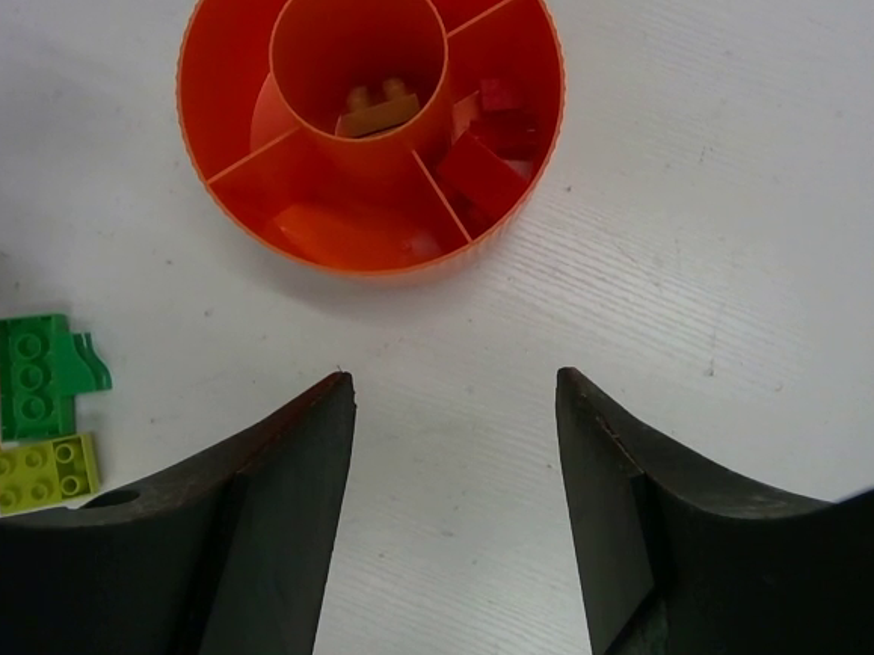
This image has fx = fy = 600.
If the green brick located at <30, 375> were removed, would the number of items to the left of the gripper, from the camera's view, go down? yes
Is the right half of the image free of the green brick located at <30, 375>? yes
